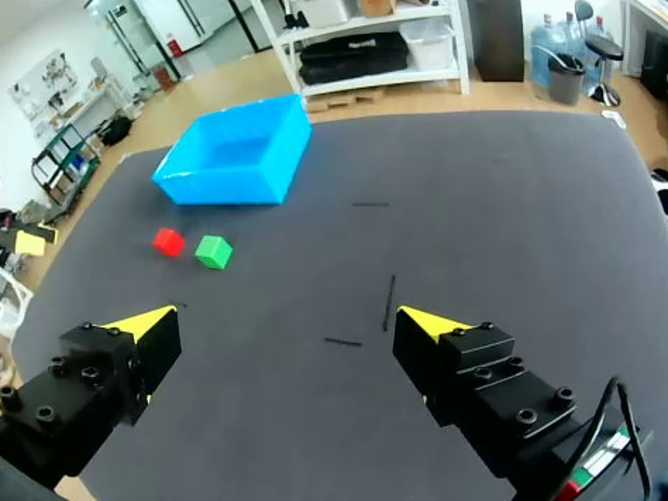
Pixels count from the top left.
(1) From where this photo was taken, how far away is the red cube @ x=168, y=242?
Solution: The depth is 38.2 centimeters.
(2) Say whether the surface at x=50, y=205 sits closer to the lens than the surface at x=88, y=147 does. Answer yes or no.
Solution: Yes.
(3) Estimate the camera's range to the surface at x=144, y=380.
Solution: Roughly 7.5 centimeters from the viewpoint.
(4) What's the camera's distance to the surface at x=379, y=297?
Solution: Close to 28.5 centimeters.
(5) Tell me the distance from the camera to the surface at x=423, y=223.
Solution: The depth is 31.4 centimeters.
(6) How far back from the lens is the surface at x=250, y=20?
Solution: I'd estimate 271.7 centimeters.
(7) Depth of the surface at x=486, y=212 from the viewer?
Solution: Roughly 29.5 centimeters.
